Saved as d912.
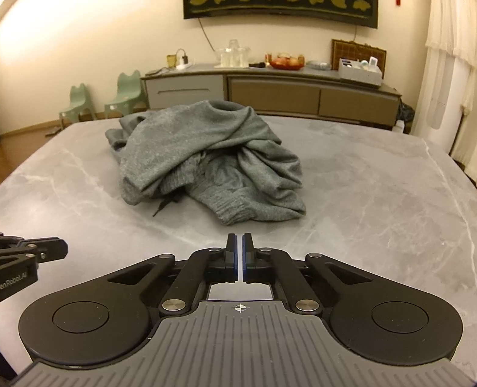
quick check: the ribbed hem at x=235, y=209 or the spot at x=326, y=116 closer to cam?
ribbed hem at x=235, y=209
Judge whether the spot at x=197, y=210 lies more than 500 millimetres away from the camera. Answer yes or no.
no
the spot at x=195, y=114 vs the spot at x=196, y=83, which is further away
spot at x=196, y=83
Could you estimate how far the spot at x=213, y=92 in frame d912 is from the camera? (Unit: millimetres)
1395
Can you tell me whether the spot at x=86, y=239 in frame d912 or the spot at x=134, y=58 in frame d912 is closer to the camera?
spot at x=86, y=239 in frame d912
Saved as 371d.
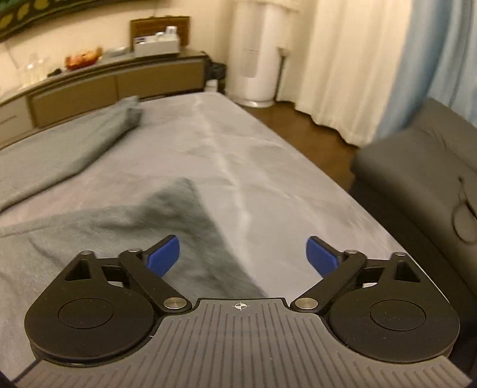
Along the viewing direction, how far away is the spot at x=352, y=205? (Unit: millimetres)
270
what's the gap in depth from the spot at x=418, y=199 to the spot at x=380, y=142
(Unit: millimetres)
210
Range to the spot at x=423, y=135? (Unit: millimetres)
778
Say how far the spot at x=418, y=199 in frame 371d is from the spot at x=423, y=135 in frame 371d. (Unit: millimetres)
560
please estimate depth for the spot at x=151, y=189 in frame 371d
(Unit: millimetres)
247
